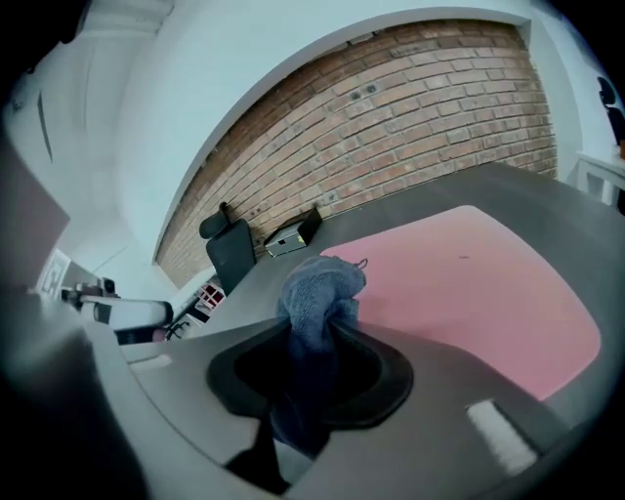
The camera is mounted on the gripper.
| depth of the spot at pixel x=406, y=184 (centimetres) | 55.4 |
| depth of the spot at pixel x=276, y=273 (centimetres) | 49.2 |
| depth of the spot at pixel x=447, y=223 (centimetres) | 26.5 |
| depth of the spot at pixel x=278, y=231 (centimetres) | 73.2 |
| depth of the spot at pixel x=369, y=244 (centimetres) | 36.4 |
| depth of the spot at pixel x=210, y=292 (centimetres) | 149.3 |
